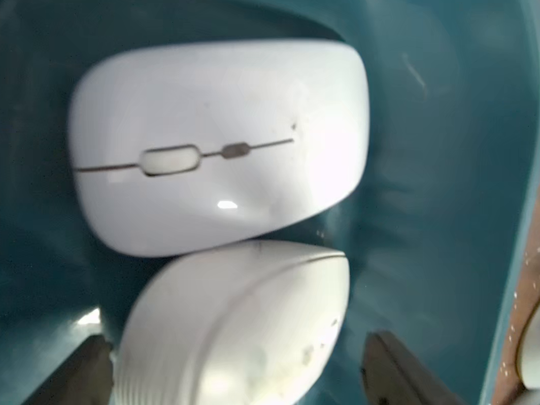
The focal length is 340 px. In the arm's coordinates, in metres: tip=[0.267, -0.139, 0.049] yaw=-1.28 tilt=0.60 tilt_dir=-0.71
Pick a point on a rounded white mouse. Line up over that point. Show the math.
Rounded white mouse: at (231, 346)
Spot straight below the gripper: (231, 350)
Error right in the image: about -0.002 m
Error up in the image: about 0.006 m
Image right, in the arm's axes = (cos(yaw), sin(yaw)) = (cos(-1.28), sin(-1.28)) = (0.287, -0.958)
Image up, in the arm's axes = (-sin(yaw), cos(yaw)) = (0.958, 0.287)
Move = error right * image right + error up * image up = -0.002 * (0.287, -0.958) + 0.006 * (0.958, 0.287) = (0.005, 0.004) m
New position = tip + move = (0.267, -0.139) + (0.005, 0.004) = (0.272, -0.135) m
Distance to move = sqrt(0.005^2 + 0.004^2) = 0.006 m
Already lined up (within 0.02 m)? 0.006 < 0.02, so yes
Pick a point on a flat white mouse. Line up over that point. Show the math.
Flat white mouse: at (215, 147)
Spot straight below the gripper: (231, 350)
Error right in the image: about -0.001 m
Error up in the image: about 0.053 m
Image right, in the arm's axes = (cos(yaw), sin(yaw)) = (cos(-1.28), sin(-1.28)) = (0.287, -0.958)
Image up, in the arm's axes = (-sin(yaw), cos(yaw)) = (0.958, 0.287)
Move = error right * image right + error up * image up = -0.001 * (0.287, -0.958) + 0.053 * (0.958, 0.287) = (0.050, 0.016) m
New position = tip + move = (0.267, -0.139) + (0.050, 0.016) = (0.317, -0.123) m
Distance to move = sqrt(0.050^2 + 0.016^2) = 0.052 m
Already lined up (within 0.02 m)? 0.052 >= 0.02, so no
